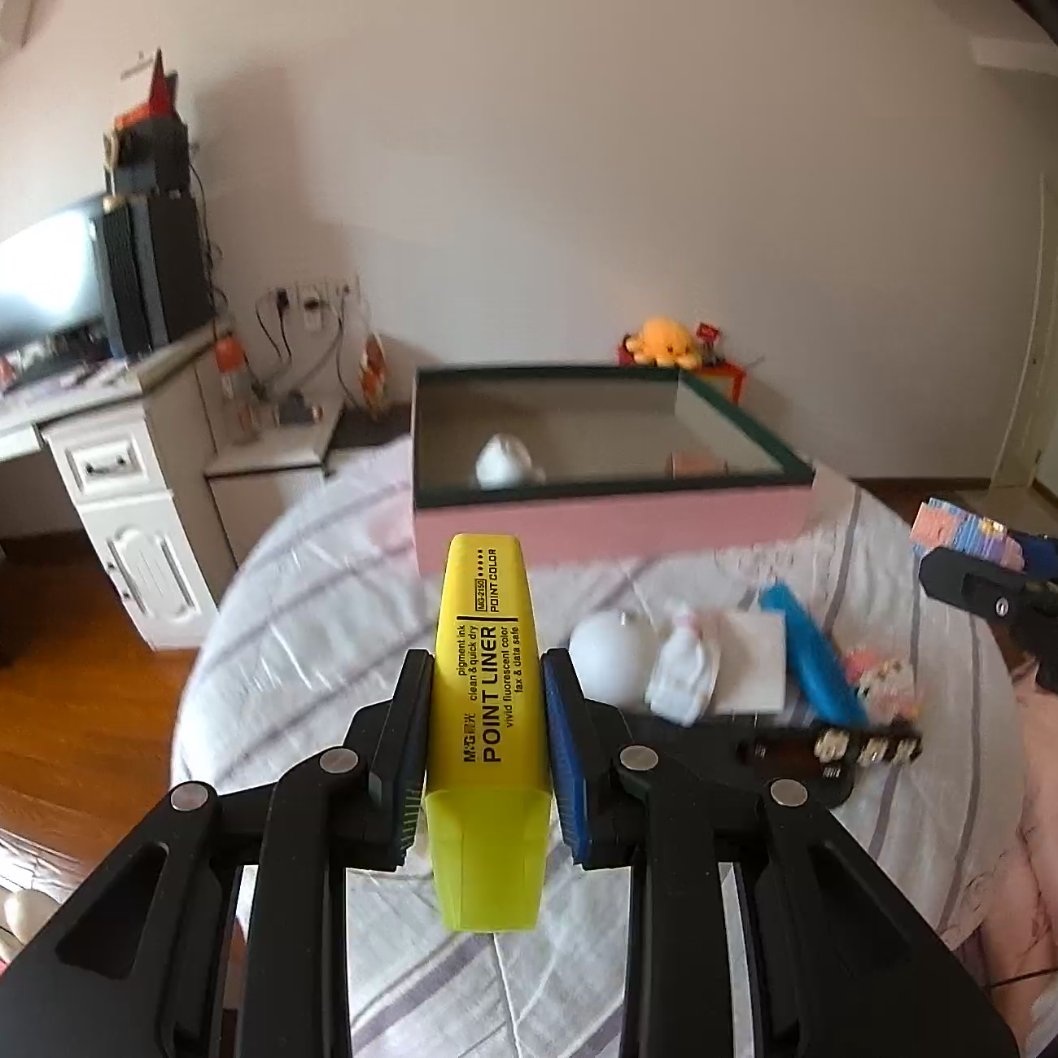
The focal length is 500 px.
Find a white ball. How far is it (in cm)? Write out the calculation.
Position in the image: (610, 657)
Edge pixels: (568, 642), (652, 668)
Size in the image = √((652 − 568)² + (668 − 642)²) = 88 px
Actual size ≈ 3.8 cm
Distance = focal length × actual size / size in the image = 500 × 3.8 / 88 = 21.6 cm
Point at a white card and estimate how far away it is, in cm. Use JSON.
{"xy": [751, 657], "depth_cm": 20.4}
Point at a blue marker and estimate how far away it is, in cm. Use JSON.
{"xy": [810, 657], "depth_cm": 20.7}
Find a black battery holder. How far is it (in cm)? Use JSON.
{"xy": [810, 754], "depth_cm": 17.4}
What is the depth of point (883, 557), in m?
0.30
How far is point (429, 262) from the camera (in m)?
1.16
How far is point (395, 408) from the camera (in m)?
1.34
